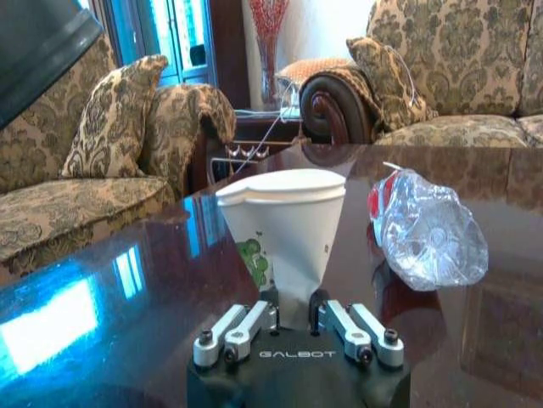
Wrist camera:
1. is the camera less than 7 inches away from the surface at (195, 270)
no
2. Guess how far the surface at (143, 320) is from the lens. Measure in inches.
8.9
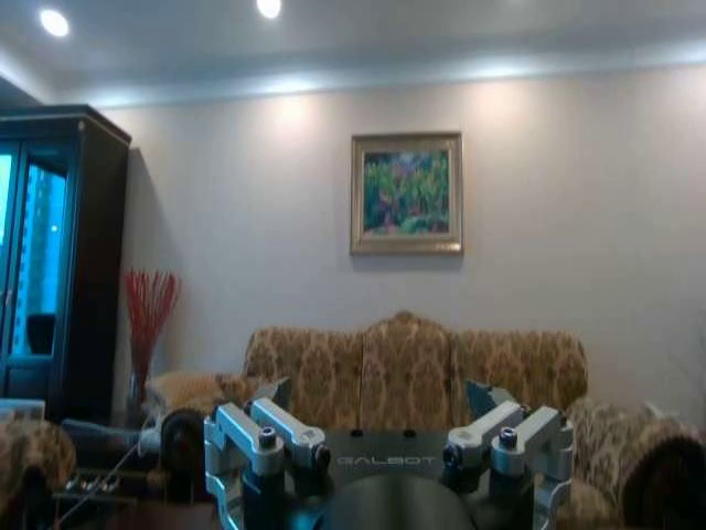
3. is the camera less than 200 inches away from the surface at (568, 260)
yes
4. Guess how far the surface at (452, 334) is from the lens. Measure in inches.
85.4
